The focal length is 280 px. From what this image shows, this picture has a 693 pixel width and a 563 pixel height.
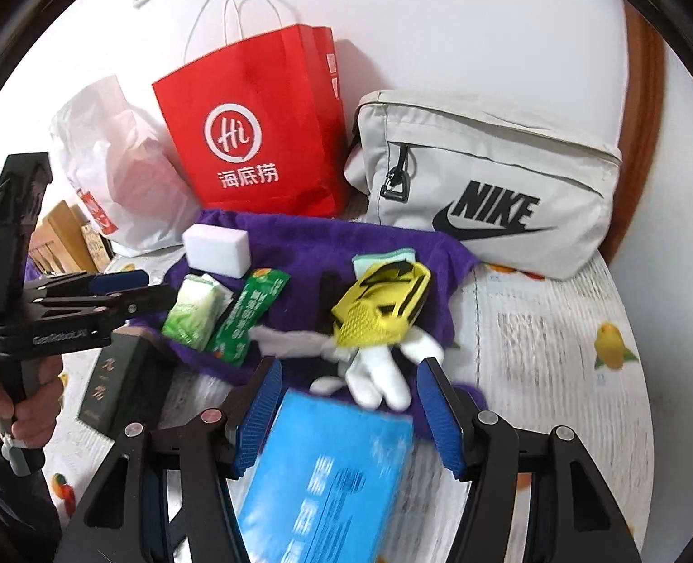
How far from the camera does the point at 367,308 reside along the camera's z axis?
7.93 inches

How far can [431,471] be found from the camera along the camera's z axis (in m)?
0.170

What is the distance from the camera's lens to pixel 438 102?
237 millimetres

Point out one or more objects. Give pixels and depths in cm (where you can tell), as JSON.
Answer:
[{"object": "black box", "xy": [117, 390]}, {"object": "yellow pouch", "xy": [380, 309], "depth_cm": 20.4}, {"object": "grey Nike bag", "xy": [484, 182], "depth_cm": 24.6}, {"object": "white glove", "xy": [380, 372], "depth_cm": 19.4}, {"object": "blue pack", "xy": [335, 472], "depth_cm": 13.3}, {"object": "fruit-print cloth", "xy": [547, 345], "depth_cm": 22.3}]

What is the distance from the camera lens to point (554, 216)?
0.764ft

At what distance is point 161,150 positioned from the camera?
384 mm

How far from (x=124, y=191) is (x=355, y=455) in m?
0.446

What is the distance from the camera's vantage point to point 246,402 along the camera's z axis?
0.267 feet

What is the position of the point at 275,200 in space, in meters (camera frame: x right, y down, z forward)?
(-0.098, -0.112, 0.365)

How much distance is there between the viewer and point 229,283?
31.8 centimetres

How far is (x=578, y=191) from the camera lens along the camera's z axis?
0.706 feet

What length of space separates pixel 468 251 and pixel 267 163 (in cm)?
26.4

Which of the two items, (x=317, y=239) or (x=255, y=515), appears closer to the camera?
(x=255, y=515)

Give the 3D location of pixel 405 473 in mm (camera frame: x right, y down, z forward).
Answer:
(45, 146, 172)

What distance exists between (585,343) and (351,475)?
27.3 cm

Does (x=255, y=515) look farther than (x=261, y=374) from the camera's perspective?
Yes

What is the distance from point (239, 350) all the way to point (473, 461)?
24.1cm

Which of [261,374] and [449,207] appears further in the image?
[449,207]
